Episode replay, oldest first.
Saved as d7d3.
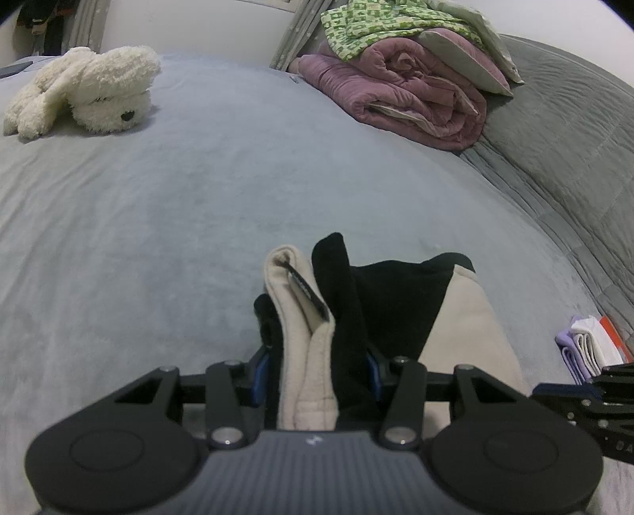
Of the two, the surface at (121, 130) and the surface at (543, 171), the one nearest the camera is the surface at (121, 130).
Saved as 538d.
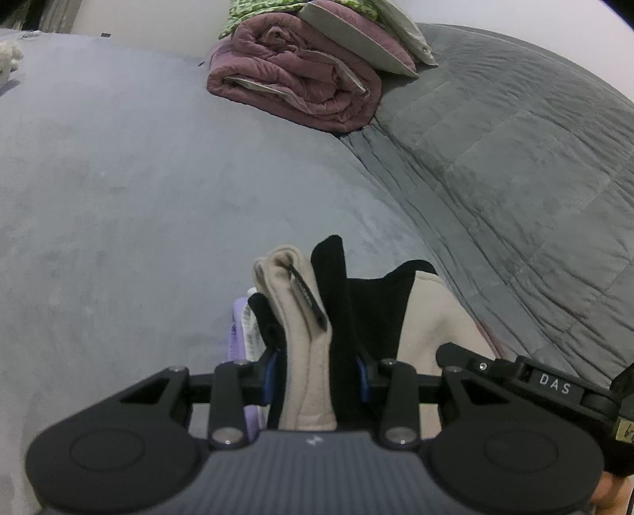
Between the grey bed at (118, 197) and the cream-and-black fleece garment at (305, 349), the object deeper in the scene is the grey bed.
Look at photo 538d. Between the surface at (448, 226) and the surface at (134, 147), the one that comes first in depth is the surface at (134, 147).
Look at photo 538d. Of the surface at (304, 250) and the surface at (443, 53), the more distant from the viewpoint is the surface at (443, 53).
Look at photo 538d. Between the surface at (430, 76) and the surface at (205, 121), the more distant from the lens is the surface at (430, 76).
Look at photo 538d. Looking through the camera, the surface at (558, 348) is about 13.2 inches away.
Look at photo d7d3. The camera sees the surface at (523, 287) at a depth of 14.3 inches.
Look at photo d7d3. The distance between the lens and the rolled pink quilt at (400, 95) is 27.4 inches.
